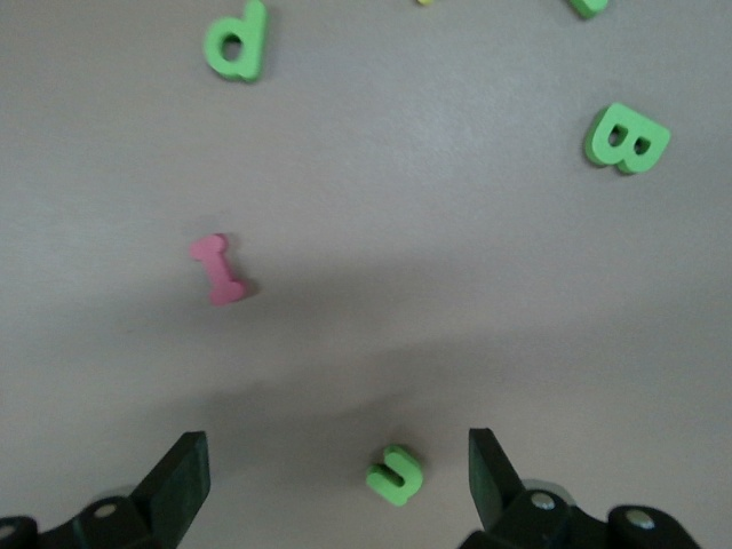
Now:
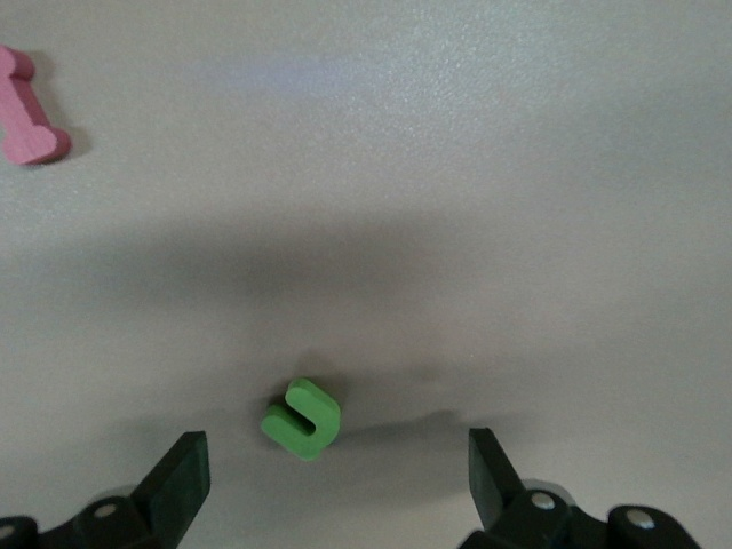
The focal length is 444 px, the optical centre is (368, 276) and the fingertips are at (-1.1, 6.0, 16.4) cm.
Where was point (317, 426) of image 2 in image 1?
[406, 480]
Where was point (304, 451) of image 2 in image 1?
[397, 498]
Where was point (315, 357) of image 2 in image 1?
[403, 430]
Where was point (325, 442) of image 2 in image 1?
[412, 491]
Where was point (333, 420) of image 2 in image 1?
[417, 476]
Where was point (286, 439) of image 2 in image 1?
[384, 490]
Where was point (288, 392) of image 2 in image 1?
[386, 456]
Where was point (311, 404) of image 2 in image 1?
[402, 464]
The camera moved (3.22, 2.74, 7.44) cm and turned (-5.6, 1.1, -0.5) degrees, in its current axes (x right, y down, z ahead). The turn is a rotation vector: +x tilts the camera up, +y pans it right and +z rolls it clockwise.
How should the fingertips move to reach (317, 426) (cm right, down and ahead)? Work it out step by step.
Match in image 1: (406, 480)
Lens distortion: small
With the camera's turn undone = (406, 480) rotated by (5.6, -1.1, 0.5) degrees = (395, 430)
Disparity in x = 395 − 317 = 78 px
Pixels from centre = 395 − 368 = 27 px
Depth = (focal length × move right − pixels from centre × move ahead) / disparity = (444 × 3.22 − 27 × 7.44) / 78 = (1429.68 − 200.88) / 78 = 1228.8 / 78 = 15.8 cm
Right of the camera = (x − centre x) × depth / focal length = (317 − 368) × 15.8 / 444 = -1.8 cm
Down from the camera = (y − centre y) × depth / focal length = (426 − 276) × 15.8 / 444 = 5.3 cm
From the fingertips = (right, down, depth) − fingertips = (-1.8, 5.3, 15.8) − (-1.1, 6.0, 16.4) = (-0.7, -0.7, -0.6) cm
Is that point where the fingertips would close? yes
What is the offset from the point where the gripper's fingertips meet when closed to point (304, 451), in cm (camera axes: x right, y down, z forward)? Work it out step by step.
Match in image 1: (397, 498)
Lens distortion: small
With the camera's turn undone = (397, 498) rotated by (5.6, -1.1, 0.5) degrees = (386, 446)
Disparity in x = 386 − 304 = 82 px
Pixels from centre = 386 − 368 = 18 px
Depth = (focal length × move right − pixels from centre × move ahead) / disparity = (444 × 3.22 − 18 × 7.44) / 82 = (1429.68 − 133.92) / 82 = 1295.76 / 82 = 15.8 cm
Right of the camera = (x − centre x) × depth / focal length = (304 − 368) × 15.8 / 444 = -2.3 cm
Down from the camera = (y − centre y) × depth / focal length = (451 − 276) × 15.8 / 444 = 6.2 cm
From the fingertips = (right, down, depth) − fingertips = (-2.3, 6.2, 15.8) − (-1.1, 6.0, 16.4) = (-1.2, 0.2, -0.6) cm
Is that point where the fingertips would close? yes
